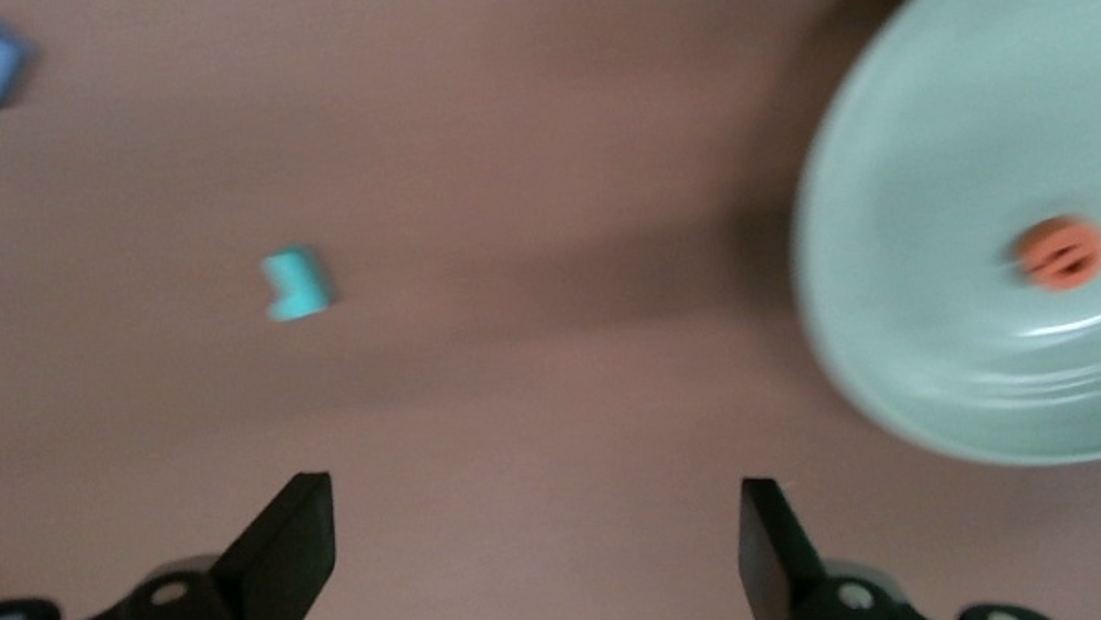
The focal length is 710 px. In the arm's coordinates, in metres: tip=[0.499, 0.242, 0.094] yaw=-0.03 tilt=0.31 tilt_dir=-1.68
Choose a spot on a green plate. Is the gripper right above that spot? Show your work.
Green plate: at (988, 255)
Spot straight below the gripper: (563, 289)
Offset right in the image: about 0.148 m
Offset up in the image: about 0.015 m
Image right, in the arm's axes = (cos(yaw), sin(yaw)) = (cos(-0.03), sin(-0.03)) = (1.000, -0.030)
Image up, in the arm's axes = (-sin(yaw), cos(yaw)) = (0.030, 1.000)
Move = offset right * image right + offset up * image up = 0.148 * (1.000, -0.030) + 0.015 * (0.030, 1.000) = (0.148, 0.011) m
Target = tip + move = (0.499, 0.242) + (0.148, 0.011) = (0.647, 0.253) m
Length of the move = sqrt(0.148^2 + 0.011^2) = 0.148 m
Lined up (within 0.02 m)? 0.148 >= 0.02, so no
